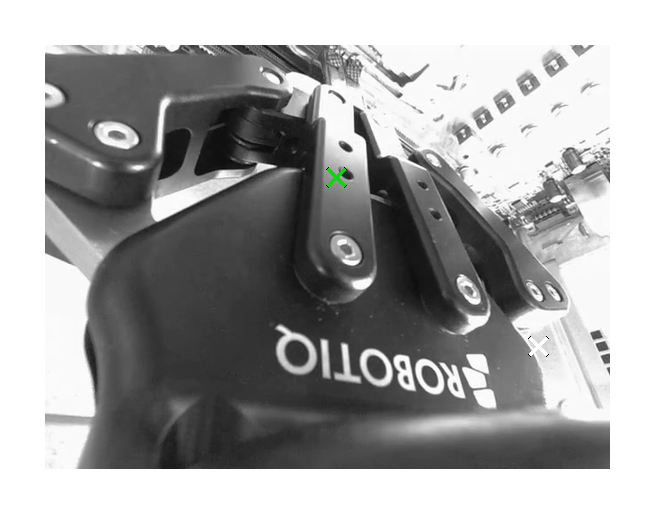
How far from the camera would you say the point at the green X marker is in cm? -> 9.1 centimeters
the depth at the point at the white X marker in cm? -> 18.6 centimeters
